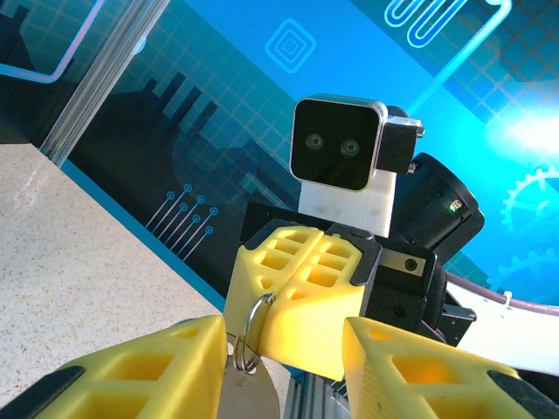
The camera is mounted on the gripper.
Tell me how far into the scene point column 396, row 25 sits, measured from the camera.
1) 4.4 inches 2) 7.6 inches 3) 23.3 inches 4) 13.3 inches
3
What is the Euclidean distance between point column 366, row 125 and point column 19, row 217?
1) 16.1 inches 2) 31.7 inches 3) 22.6 inches
3
Which is the more faraway one, point column 68, row 165 or point column 19, row 217?
1) point column 68, row 165 2) point column 19, row 217
1
Who is nearer to the camera, point column 275, row 91 or point column 237, row 312?
1) point column 237, row 312 2) point column 275, row 91
1
Could you estimate how far point column 477, row 52 is from the camera?
1) 22.8 inches 2) 38.4 inches
1
Estimate the true distance between point column 237, row 312 and point column 477, row 52.
1) 25.9 inches 2) 12.8 inches
1
the depth at point column 366, row 125?
1) 8.6 inches 2) 6.1 inches
2
